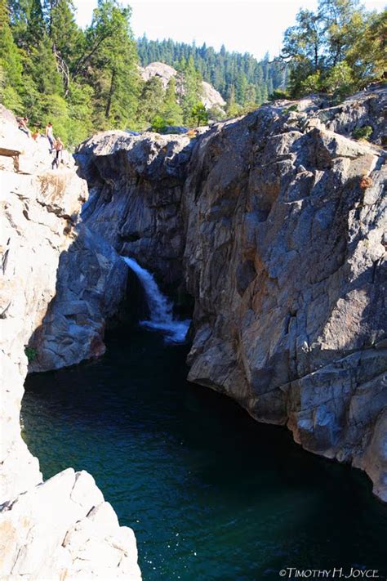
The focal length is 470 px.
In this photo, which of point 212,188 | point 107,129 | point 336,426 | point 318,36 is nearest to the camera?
point 336,426

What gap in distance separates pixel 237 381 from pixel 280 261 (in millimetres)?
7500

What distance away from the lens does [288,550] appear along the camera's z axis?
15836mm

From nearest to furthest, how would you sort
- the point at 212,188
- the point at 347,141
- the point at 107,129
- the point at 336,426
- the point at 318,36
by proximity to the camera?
the point at 336,426
the point at 347,141
the point at 212,188
the point at 318,36
the point at 107,129

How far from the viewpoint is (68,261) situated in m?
35.3

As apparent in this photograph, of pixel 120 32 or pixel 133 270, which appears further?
pixel 120 32

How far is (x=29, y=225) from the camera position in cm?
2950

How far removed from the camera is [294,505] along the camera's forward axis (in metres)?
18.2

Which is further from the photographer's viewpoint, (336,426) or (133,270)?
(133,270)

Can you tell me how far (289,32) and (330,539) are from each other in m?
44.7

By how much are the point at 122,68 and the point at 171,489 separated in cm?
6692

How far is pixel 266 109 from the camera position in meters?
32.0

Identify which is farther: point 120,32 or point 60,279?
point 120,32

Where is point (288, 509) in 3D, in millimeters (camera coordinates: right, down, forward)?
(3652, 8400, 17938)

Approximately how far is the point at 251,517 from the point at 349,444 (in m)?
6.32

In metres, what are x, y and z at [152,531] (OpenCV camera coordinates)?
(-1.46, 8.54, 16.56)

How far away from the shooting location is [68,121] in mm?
60000

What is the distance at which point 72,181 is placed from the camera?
3391 cm

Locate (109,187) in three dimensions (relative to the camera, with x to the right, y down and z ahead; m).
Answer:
(-9.54, -11.72, 53.25)

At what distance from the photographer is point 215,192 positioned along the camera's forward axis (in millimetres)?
33250

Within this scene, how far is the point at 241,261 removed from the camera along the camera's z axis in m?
30.0

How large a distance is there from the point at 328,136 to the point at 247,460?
17.9m

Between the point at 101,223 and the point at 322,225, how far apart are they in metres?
31.5
